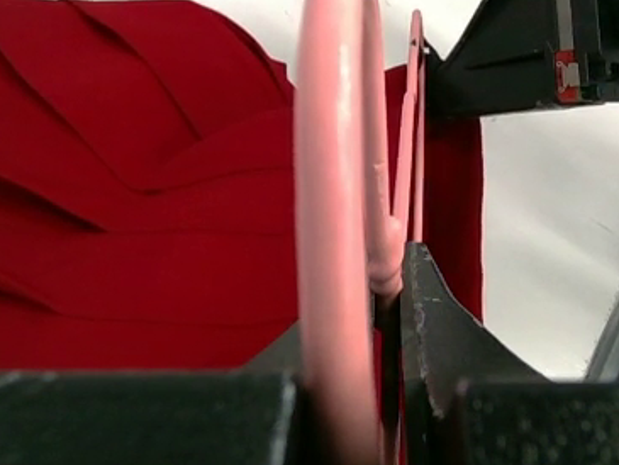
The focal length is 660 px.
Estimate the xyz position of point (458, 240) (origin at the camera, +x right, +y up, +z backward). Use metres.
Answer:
(0.069, -0.004, -0.304)

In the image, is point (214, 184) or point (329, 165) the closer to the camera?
point (329, 165)

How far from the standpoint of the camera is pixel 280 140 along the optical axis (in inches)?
14.92

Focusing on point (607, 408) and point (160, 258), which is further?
point (160, 258)

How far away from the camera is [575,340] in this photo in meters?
0.384

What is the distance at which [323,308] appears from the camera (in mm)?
67

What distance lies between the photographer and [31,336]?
310 millimetres

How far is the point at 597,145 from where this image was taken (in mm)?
465

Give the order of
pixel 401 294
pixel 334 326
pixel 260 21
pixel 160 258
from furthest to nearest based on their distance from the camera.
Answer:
pixel 260 21 → pixel 160 258 → pixel 401 294 → pixel 334 326

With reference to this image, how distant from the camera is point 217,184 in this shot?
359mm

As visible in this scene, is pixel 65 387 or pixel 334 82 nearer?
pixel 65 387

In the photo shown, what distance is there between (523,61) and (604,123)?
0.802 ft

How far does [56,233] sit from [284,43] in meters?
0.204

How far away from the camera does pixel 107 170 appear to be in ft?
1.149

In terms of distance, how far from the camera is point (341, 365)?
2.57 inches

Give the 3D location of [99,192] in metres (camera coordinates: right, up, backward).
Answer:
(-0.103, 0.020, -0.345)

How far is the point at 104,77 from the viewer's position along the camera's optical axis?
1.211 ft

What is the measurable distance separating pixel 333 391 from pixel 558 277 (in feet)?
1.218

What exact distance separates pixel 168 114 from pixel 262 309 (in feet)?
0.403

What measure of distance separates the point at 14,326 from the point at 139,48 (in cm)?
16.4

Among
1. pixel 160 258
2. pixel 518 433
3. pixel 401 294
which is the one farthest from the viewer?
pixel 160 258

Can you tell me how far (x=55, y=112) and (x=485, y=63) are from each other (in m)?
0.220

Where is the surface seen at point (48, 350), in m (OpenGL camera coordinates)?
(-0.112, -0.050, -0.308)
